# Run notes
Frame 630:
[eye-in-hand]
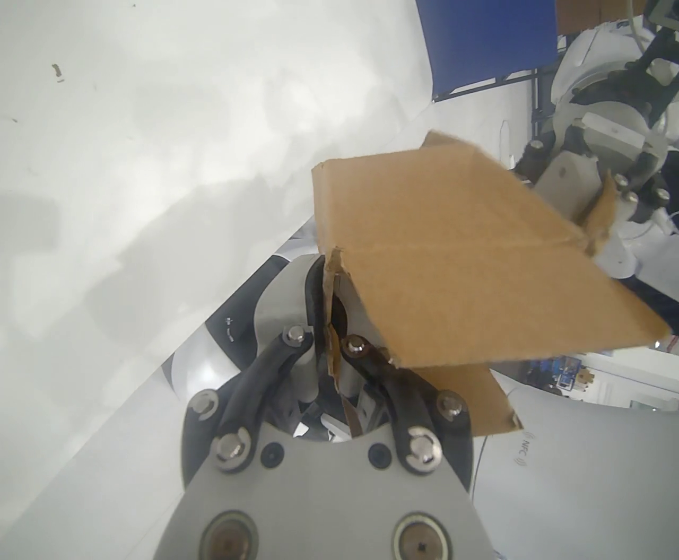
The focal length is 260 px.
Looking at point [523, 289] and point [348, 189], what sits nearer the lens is point [523, 289].
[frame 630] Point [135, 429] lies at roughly 72.9 cm from the camera.
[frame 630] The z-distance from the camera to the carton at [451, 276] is 8.3 cm.
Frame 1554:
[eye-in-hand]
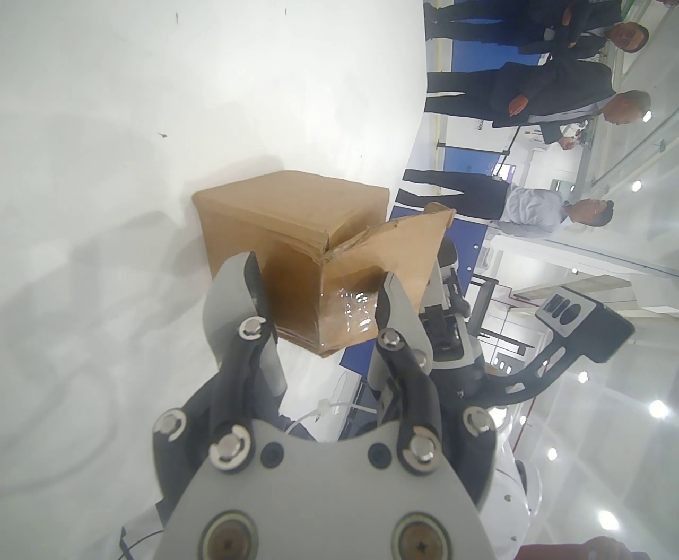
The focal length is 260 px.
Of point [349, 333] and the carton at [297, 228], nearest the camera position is the carton at [297, 228].
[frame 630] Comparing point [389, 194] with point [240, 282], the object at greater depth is point [240, 282].
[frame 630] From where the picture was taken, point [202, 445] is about 6.3 cm away.
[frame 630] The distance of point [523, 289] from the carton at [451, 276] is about 2.3 cm.
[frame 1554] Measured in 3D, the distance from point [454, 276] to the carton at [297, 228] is 20.8 cm.
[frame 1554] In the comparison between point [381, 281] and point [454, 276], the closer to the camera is point [381, 281].
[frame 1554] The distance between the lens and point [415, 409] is 6.8 cm.
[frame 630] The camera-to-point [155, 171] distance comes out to 20.0 cm.
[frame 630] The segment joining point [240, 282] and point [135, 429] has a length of 81.1 cm.
